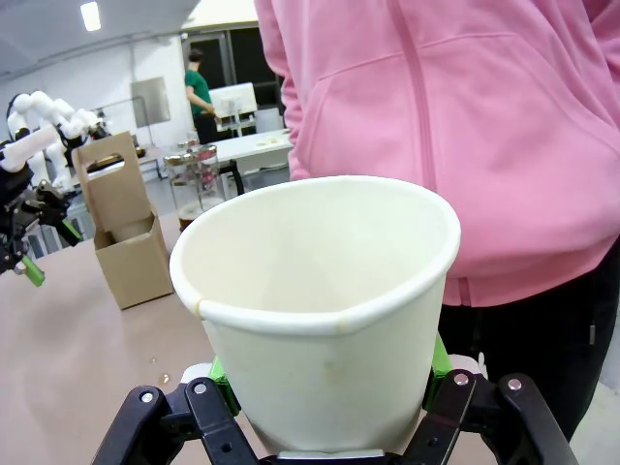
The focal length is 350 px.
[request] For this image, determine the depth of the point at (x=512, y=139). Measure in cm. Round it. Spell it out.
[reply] Twenty centimetres.
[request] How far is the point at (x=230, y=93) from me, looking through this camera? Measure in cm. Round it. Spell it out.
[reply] Four hundred fifty-three centimetres.
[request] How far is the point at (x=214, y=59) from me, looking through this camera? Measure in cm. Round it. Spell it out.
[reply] Five hundred fifty-six centimetres.
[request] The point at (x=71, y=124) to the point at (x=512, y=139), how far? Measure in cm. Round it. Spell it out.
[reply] Two hundred twenty-three centimetres.
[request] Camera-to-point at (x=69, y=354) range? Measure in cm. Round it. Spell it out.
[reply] Thirty-five centimetres.
